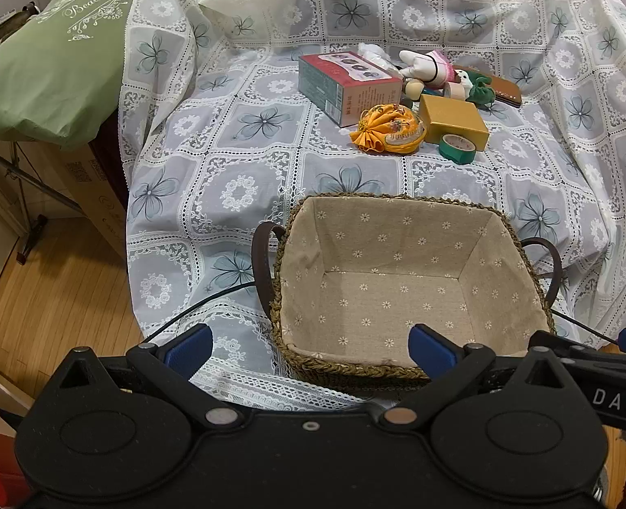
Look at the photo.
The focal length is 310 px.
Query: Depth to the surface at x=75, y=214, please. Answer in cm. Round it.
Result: 114
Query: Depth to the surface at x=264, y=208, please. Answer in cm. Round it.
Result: 32
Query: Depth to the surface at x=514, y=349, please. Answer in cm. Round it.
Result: 23
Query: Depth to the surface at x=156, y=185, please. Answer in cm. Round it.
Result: 34
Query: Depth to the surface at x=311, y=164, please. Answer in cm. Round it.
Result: 33
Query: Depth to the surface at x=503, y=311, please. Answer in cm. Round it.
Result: 26
